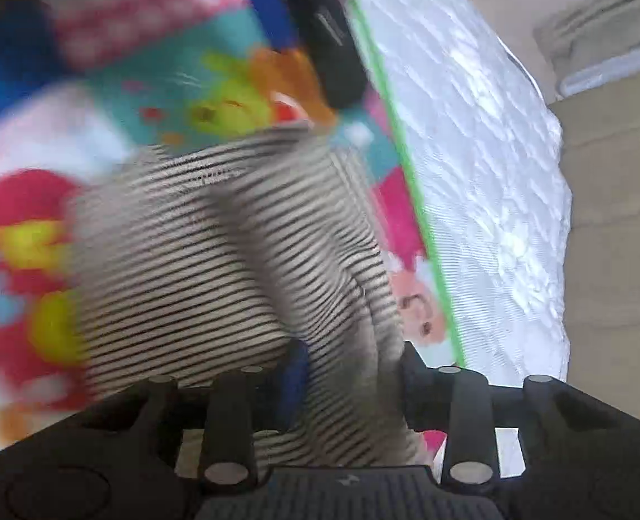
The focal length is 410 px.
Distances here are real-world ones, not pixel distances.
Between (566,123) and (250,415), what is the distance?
0.831 m

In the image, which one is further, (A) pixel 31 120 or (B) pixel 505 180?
(B) pixel 505 180

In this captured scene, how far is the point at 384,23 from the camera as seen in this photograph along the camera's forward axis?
403mm

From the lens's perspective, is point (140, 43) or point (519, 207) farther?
point (519, 207)

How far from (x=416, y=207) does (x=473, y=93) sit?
0.250 meters

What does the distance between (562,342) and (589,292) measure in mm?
94

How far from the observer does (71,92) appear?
0.657 ft

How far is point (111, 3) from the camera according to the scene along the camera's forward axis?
21.5 centimetres

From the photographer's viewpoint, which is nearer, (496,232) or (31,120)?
(31,120)

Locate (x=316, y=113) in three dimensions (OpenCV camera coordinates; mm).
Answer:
(-4, -113, 309)

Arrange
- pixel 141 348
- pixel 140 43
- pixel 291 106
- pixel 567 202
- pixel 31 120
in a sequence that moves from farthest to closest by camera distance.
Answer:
pixel 567 202
pixel 291 106
pixel 140 43
pixel 31 120
pixel 141 348

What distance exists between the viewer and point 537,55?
1.183m

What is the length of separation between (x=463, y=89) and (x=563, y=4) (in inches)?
46.43

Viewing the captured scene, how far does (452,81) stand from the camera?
463mm

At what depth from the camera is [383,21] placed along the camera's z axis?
404 mm

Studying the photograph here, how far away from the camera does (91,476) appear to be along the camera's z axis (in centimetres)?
5.2

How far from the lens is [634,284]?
0.459m

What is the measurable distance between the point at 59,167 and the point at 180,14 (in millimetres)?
144

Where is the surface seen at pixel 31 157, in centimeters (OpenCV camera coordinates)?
(-15.8, -5.5, 18.3)

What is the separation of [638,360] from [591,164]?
358 millimetres

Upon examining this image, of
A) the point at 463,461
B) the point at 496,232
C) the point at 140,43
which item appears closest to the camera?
the point at 463,461

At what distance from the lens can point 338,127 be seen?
0.320m

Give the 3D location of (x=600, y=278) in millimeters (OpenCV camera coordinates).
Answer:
(403, 28, 505)
